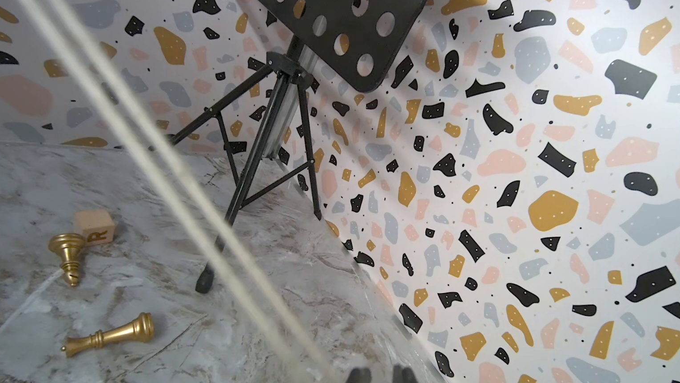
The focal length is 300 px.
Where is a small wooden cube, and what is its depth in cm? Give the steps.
Position in the image: (93, 222)
Endpoints: (92, 210), (96, 244)
Size in the image = sqrt((96 - 92)^2 + (244 - 210)^2) = 34 px
Physical size ≈ 4.0 cm
Distance from the camera = focal length * physical size / size in the image = 300 * 4.0 / 34 = 35.3 cm
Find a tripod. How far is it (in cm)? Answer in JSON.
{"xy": [292, 74], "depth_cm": 43.3}
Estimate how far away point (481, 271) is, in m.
0.516
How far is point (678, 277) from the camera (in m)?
0.380
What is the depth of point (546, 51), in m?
0.442
